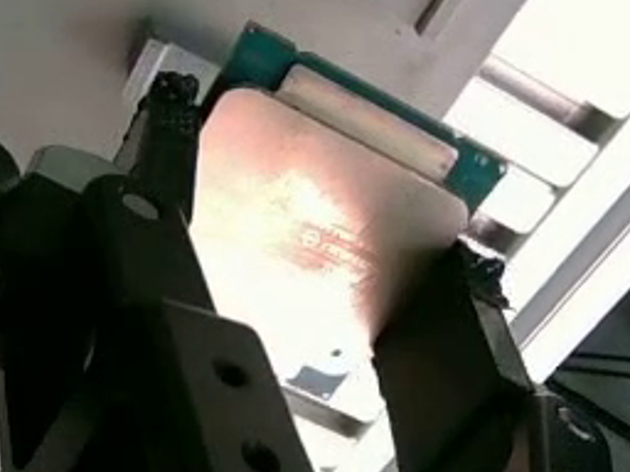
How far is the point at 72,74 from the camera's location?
0.24m

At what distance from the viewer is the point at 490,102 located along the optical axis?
25.6 cm

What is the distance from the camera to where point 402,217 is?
148 millimetres

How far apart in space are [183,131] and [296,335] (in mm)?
42

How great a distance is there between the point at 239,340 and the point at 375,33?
0.16m

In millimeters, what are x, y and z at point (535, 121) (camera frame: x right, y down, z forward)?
(57, -29, 260)

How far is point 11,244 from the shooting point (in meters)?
0.10

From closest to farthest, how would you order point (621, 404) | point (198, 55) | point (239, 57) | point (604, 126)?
point (239, 57) < point (198, 55) < point (604, 126) < point (621, 404)

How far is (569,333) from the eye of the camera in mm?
296

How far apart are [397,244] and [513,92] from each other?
0.12 meters

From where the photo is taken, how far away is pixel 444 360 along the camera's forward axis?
0.14 metres

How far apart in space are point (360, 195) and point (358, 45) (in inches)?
3.97

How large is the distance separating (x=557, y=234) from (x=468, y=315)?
5.80 inches

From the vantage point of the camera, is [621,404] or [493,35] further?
[621,404]

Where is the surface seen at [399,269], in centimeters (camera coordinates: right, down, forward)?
(1.3, 0.5, 15.2)

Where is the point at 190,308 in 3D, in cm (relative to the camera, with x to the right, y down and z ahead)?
(-1.2, 0.7, 9.2)

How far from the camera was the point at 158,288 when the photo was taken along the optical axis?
94 millimetres

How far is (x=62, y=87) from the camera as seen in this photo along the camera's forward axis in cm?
24.2

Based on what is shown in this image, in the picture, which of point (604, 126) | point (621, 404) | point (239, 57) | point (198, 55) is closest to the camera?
point (239, 57)

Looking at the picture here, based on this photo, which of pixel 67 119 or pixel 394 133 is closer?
pixel 394 133

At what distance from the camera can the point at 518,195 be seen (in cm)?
27.2

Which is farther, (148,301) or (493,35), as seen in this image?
(493,35)

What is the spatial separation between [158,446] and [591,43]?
0.659 ft
